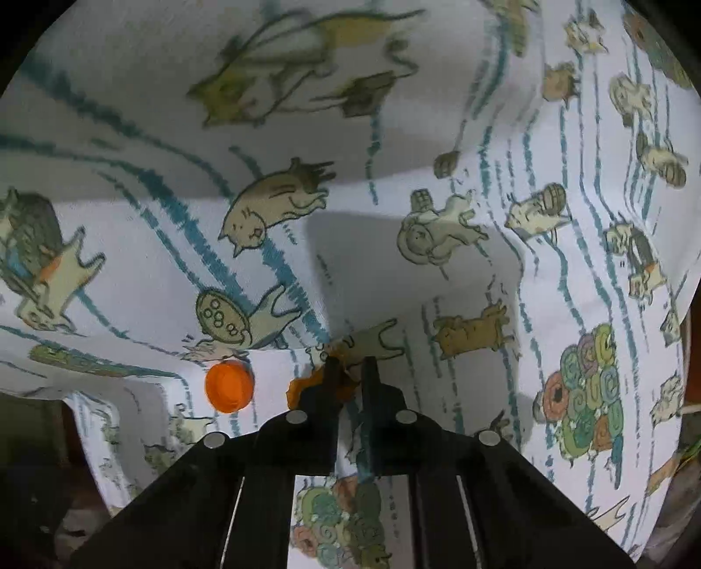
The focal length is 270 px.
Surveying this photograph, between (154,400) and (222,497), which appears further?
(154,400)

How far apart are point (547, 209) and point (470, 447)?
0.13 meters

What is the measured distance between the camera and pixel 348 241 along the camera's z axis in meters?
0.11

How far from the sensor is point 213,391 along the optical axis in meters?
0.15

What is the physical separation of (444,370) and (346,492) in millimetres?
85

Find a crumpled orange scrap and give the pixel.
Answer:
[293, 392]

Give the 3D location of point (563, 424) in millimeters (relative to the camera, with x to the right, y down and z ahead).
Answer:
(113, 69, 96)

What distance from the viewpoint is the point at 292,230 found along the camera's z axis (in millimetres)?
96

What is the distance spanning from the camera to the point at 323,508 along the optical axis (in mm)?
116

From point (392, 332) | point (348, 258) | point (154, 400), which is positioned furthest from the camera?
point (154, 400)

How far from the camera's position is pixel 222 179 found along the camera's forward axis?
0.07 metres

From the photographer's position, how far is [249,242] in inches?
3.49

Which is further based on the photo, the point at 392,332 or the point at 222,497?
the point at 392,332

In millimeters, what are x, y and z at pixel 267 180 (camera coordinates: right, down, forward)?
(-27, -36, 78)

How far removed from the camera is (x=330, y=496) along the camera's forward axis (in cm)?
11.8

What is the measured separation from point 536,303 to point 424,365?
0.07 meters

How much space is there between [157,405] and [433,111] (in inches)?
9.91

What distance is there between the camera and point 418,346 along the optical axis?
132 millimetres

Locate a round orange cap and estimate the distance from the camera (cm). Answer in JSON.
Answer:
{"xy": [229, 386], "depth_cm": 14.7}
